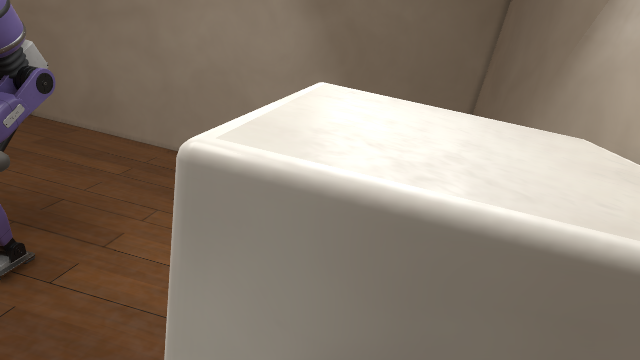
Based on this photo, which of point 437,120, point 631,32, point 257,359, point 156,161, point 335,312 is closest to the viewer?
point 335,312

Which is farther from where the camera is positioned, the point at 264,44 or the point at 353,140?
the point at 264,44

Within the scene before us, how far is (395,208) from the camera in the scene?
0.325 meters

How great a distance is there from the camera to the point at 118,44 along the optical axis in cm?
275.1

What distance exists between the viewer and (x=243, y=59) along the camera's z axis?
8.608 feet

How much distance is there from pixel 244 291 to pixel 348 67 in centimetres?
231.8

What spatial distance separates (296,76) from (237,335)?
2365 millimetres

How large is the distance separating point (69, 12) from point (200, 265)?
3183mm

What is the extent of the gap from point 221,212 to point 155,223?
5.769 feet

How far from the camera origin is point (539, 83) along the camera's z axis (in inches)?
59.95

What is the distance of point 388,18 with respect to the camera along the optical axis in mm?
2379

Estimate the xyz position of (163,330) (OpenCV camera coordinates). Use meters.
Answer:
(-0.543, 0.522, 1.311)

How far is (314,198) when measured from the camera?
334 mm

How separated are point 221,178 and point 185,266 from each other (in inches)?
4.25

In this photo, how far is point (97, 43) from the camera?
2777mm

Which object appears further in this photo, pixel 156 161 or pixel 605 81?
pixel 156 161

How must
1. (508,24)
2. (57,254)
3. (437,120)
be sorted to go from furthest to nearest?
(508,24) → (57,254) → (437,120)

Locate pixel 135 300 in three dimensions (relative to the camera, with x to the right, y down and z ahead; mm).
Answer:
(-691, 451, 1416)

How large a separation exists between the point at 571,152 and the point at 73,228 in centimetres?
195.1

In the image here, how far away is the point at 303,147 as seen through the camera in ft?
1.292

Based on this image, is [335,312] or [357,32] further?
[357,32]

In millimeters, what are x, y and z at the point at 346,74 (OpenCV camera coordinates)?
(178, -707, 2533)

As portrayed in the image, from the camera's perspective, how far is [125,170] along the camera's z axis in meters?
2.454
